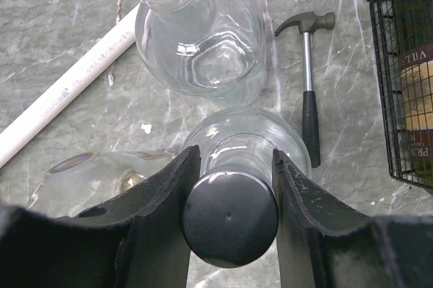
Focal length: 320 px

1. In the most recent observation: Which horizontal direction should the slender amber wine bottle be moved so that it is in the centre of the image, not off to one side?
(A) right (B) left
(B) left
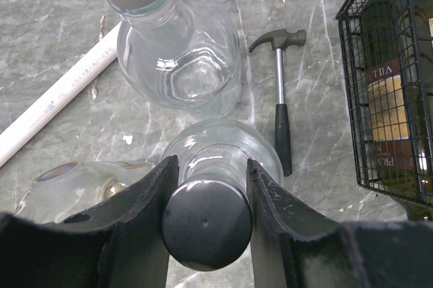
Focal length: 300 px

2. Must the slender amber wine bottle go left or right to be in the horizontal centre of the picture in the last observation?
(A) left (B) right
(A) left
